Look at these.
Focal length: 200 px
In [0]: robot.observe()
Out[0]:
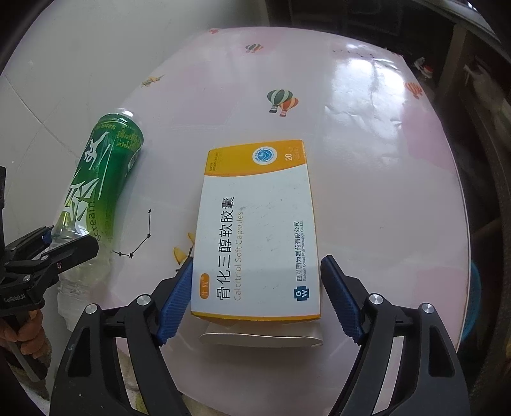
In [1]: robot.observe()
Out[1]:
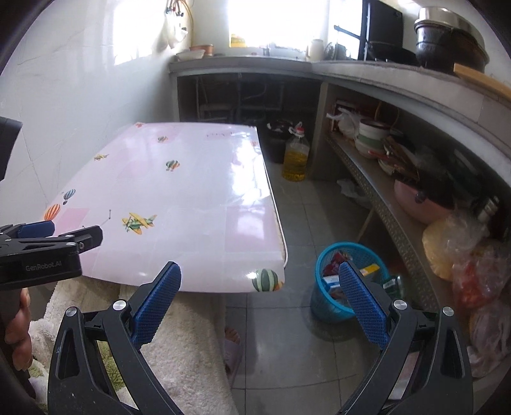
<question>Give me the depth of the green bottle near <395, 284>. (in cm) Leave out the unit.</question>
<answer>38.2</answer>
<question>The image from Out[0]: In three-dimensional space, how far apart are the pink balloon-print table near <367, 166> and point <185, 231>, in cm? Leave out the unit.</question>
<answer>15.9</answer>
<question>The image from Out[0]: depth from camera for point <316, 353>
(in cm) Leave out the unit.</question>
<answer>9.9</answer>
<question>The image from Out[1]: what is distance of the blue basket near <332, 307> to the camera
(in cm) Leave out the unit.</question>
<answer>46.7</answer>
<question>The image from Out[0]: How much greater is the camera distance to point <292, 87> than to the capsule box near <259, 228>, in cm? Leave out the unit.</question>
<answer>9.7</answer>
